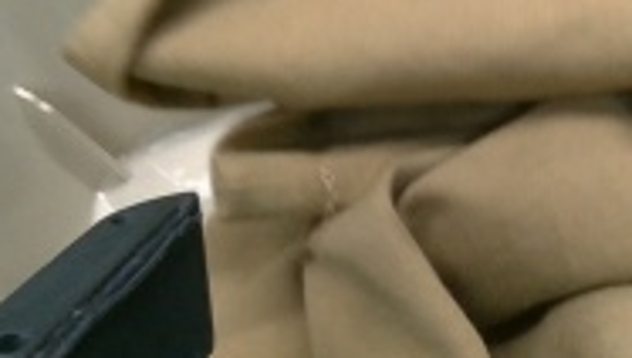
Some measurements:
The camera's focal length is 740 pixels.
<question>How far is point (586,42) from me, looking through this camera? Round it. Write numbers in words.</question>
<answer>ten centimetres</answer>
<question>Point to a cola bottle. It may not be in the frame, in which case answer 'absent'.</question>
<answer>absent</answer>
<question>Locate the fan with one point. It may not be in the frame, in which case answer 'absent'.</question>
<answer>absent</answer>
